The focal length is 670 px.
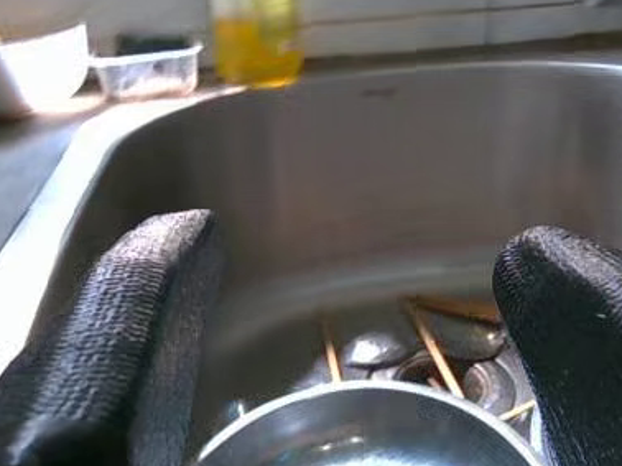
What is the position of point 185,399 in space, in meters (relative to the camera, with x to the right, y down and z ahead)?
(-0.015, 0.020, 0.082)

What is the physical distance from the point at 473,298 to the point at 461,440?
246 mm

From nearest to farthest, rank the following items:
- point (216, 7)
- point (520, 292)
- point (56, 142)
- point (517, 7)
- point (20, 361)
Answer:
point (20, 361)
point (520, 292)
point (56, 142)
point (216, 7)
point (517, 7)

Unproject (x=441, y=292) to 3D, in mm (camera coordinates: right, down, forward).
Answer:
(118, 52, 602)

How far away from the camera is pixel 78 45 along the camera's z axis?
0.496 metres

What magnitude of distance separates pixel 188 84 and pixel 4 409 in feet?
1.566

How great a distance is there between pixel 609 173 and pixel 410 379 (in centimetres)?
23.5

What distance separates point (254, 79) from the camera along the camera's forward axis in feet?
1.748

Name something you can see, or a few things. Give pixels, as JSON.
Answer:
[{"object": "small clear tub", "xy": [148, 69]}]

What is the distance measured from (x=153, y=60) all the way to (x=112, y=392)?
468mm

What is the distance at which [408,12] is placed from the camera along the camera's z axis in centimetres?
58.9

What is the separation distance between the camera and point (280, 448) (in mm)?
379

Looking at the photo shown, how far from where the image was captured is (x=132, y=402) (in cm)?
6.2

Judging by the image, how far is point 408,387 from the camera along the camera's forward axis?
38.8cm

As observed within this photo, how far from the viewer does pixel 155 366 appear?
67 mm

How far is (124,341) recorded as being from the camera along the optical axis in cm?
6.5

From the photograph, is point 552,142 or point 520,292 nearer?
point 520,292

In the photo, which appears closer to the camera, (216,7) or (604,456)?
(604,456)
